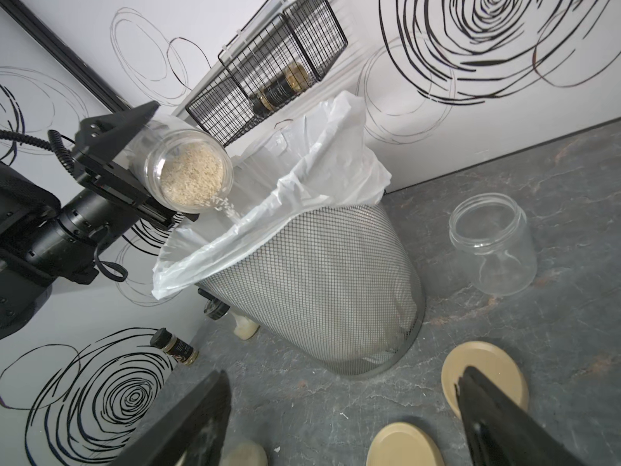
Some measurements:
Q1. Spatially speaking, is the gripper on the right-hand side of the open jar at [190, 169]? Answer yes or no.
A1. yes

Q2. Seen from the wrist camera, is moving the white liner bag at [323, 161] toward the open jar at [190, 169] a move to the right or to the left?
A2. left

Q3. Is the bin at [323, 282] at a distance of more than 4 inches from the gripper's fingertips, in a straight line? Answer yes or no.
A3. yes

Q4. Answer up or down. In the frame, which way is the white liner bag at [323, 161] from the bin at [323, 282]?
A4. up

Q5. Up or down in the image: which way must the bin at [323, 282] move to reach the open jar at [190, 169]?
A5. up

